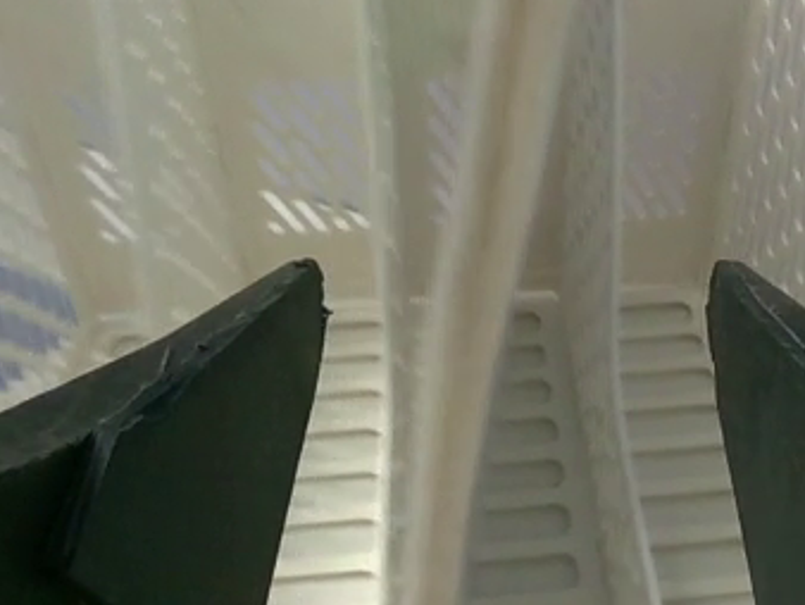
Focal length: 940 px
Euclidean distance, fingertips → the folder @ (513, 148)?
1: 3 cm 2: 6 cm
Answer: 1
